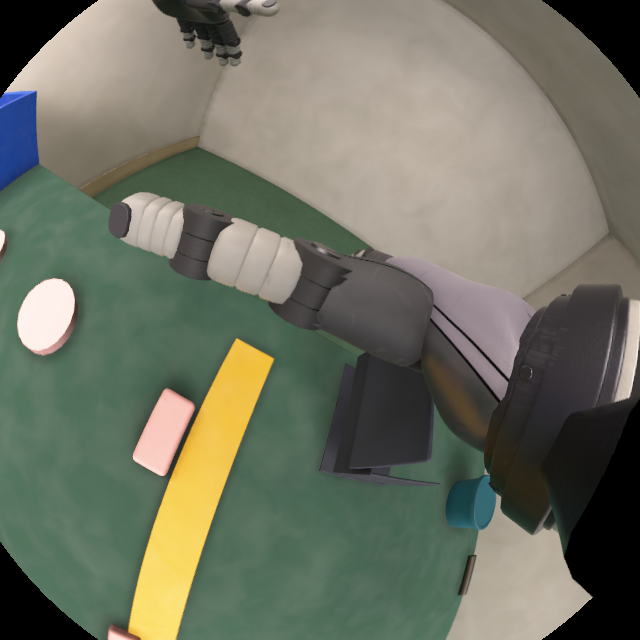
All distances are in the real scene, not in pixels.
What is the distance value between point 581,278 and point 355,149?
8.295ft

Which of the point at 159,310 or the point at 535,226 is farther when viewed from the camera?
the point at 535,226

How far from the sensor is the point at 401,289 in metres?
0.06

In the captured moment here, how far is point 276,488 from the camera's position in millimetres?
198

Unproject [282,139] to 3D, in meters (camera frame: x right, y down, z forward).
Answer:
(-0.311, -1.499, 1.530)

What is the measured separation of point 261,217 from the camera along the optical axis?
5.087 feet

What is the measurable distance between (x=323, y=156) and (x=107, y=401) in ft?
6.66

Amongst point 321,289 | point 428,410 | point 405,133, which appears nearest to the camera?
point 321,289

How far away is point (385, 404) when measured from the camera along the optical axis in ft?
0.59

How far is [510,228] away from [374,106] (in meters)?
1.55

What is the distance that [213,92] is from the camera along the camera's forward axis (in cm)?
119.8

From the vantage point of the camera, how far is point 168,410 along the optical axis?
0.17m

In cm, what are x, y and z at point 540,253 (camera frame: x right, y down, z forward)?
(219.5, -66.2, 153.2)

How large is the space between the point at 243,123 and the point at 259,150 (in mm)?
309

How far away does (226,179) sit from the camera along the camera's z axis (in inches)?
62.25

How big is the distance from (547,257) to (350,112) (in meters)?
2.29

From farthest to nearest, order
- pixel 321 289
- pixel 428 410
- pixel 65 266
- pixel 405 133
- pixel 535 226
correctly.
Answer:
pixel 535 226
pixel 405 133
pixel 65 266
pixel 428 410
pixel 321 289

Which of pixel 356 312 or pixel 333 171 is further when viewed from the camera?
pixel 333 171

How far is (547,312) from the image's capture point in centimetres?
3.5

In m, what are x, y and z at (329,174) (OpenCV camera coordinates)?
(0.080, -1.218, 1.705)

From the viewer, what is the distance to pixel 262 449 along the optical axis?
0.701ft

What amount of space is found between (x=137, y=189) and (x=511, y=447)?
6.265ft

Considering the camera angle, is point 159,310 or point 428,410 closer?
point 428,410
